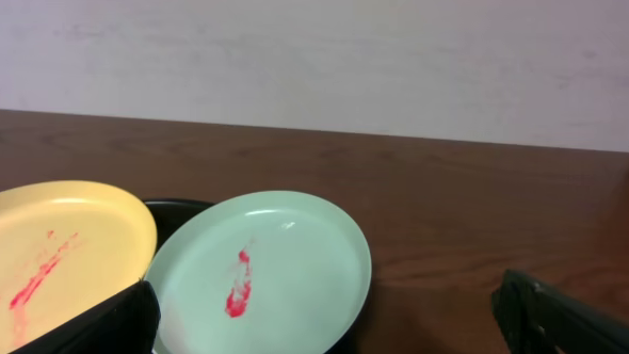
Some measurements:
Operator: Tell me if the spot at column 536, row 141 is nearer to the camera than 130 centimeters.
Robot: Yes
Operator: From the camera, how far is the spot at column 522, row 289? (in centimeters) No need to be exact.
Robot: 8 centimeters
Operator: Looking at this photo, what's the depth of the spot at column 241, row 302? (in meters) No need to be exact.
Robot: 0.27 meters
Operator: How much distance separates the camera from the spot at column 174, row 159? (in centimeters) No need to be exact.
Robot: 48 centimeters
